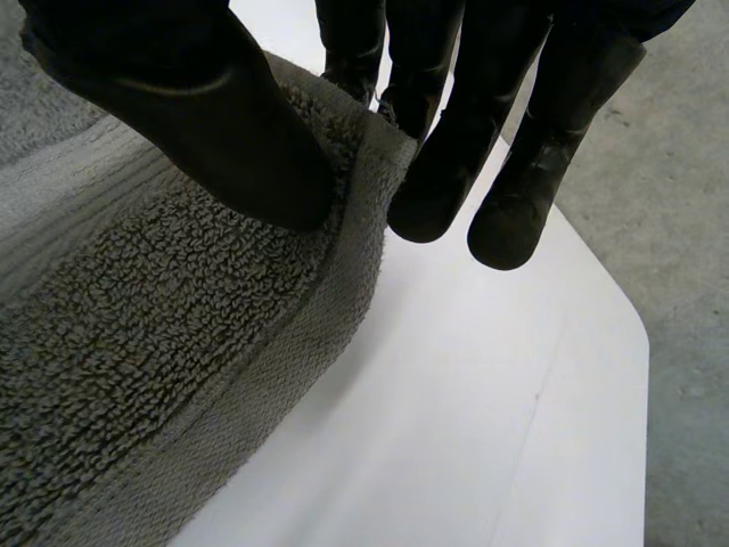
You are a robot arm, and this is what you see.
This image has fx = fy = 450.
the surface at (472, 487) distance to camera - 23.5 cm
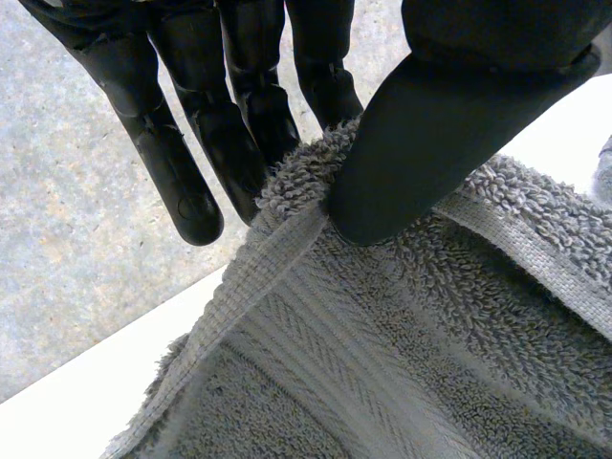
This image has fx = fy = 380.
the surface at (100, 200) distance to camera - 53.8 cm
